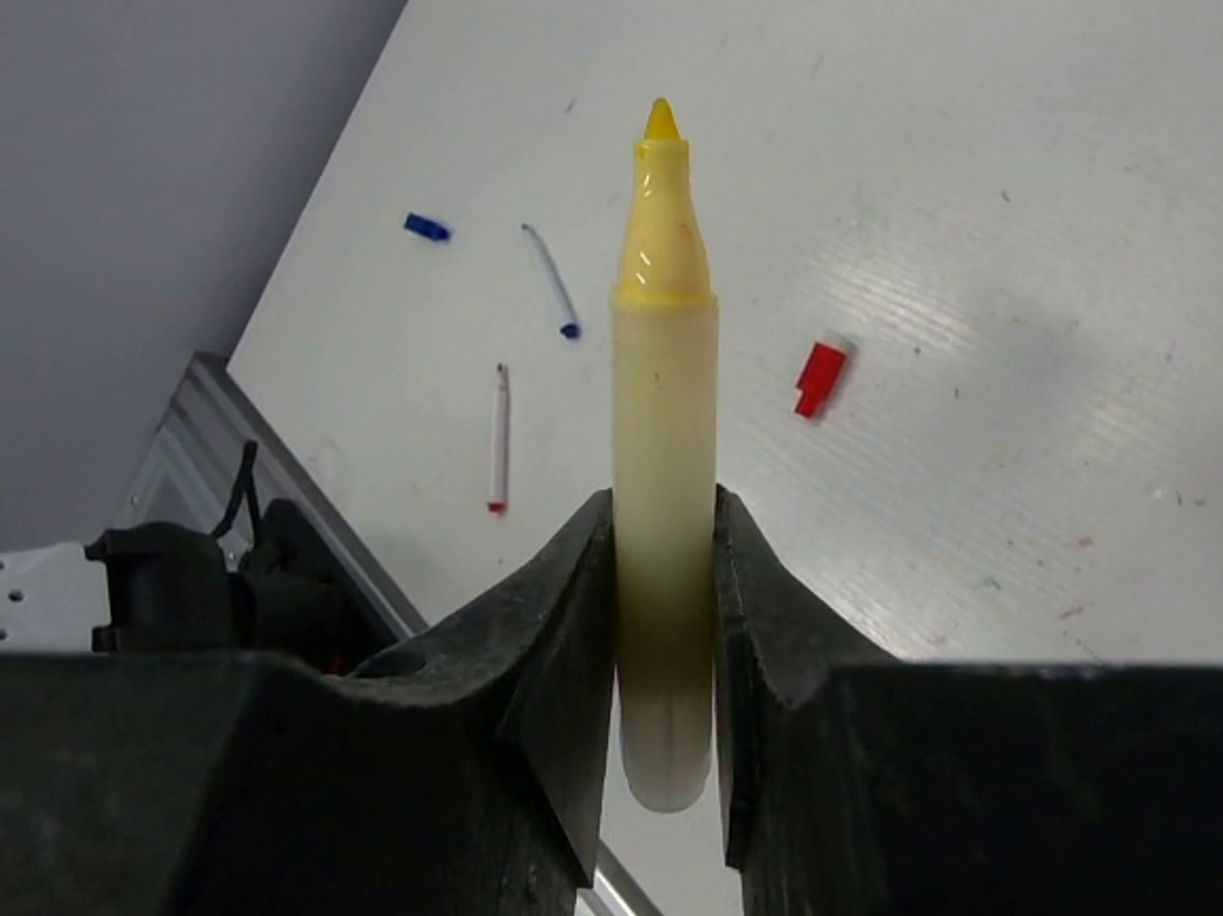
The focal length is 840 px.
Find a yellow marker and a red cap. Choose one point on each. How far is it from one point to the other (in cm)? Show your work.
Yellow marker: pixel (662, 297), depth ≈ 10.5 cm
Red cap: pixel (827, 361), depth ≈ 37.8 cm
Offset in the image plane ≈ 6.5 cm
Depth offset = 37.8 - 10.5 = 27.3 cm
Straight-line distance = √(offset in the image plane² + depth offset²) = √(6.5² + 27.3²) = 28.1 cm
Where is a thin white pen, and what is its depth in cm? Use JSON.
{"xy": [535, 238], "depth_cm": 50.9}
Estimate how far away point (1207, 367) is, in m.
0.306
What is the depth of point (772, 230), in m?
0.419
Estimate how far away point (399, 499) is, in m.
0.536
